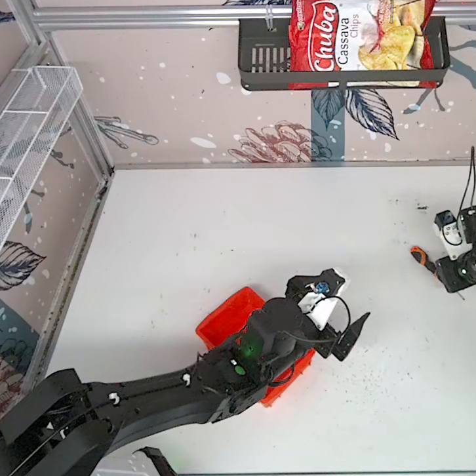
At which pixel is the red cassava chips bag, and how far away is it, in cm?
(331, 31), 89.2 cm
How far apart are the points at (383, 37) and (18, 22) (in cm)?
70.7
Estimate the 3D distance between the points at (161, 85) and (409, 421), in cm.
87.2
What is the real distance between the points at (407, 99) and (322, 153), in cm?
25.7
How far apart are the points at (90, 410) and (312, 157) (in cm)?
89.9
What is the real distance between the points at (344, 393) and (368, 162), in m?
0.61
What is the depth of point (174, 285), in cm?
104.2
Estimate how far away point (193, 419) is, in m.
0.57
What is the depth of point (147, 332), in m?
0.97
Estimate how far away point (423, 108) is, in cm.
115.8
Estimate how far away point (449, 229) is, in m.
0.90
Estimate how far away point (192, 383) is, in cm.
56.5
